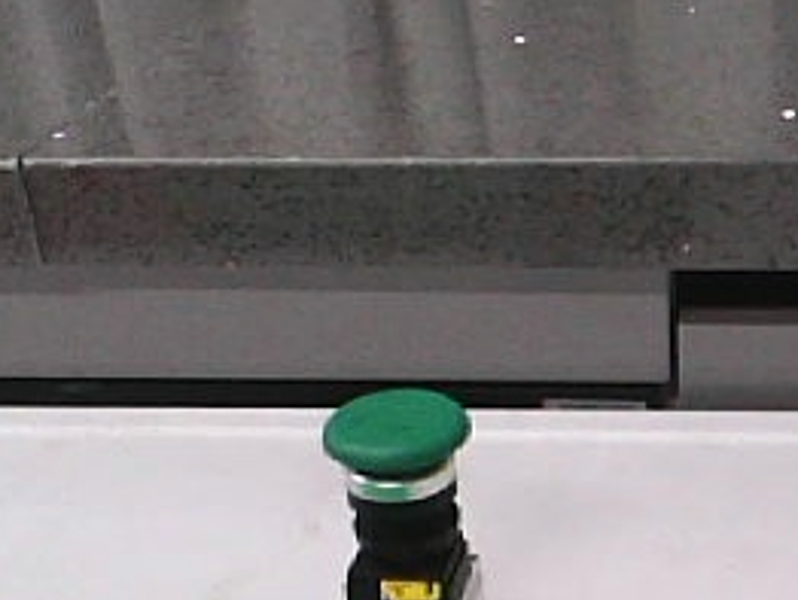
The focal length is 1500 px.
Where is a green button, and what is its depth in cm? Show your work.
Location: (397, 430)
Edge pixels: (324, 434), (467, 434)
Size in the image = 467 - 324 = 143 px
Actual size ~ 3.7 cm
Distance from the camera = focal length * actual size / size in the image = 1500 * 3.7 / 143 = 38.8 cm
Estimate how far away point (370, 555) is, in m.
0.395
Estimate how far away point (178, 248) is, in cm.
53.0
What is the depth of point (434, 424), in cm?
38.7
